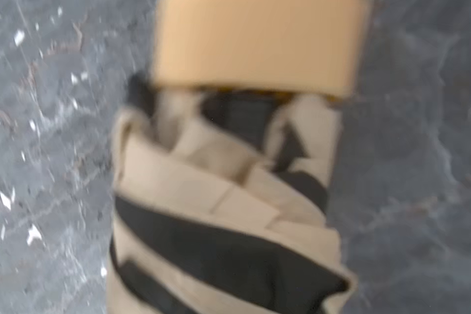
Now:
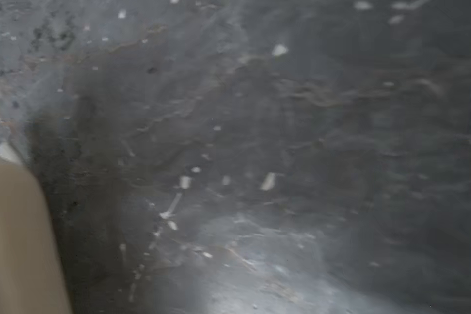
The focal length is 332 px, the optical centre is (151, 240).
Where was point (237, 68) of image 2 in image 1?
[81, 285]
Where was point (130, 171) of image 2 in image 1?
out of view
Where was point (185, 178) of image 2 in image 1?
out of view
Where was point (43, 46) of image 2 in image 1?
out of view
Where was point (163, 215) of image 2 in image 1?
out of view
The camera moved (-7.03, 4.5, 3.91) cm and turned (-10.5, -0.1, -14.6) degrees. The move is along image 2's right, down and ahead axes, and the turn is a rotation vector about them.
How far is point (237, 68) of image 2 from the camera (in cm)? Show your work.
Same point in image 1: (81, 285)
Lens distortion: small, but non-square pixels can throw off triangulation
Estimated depth ≈ 13.3 cm
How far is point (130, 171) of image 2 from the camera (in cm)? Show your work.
Same point in image 1: out of view, so can't triangulate
Estimated depth ≈ 16.6 cm
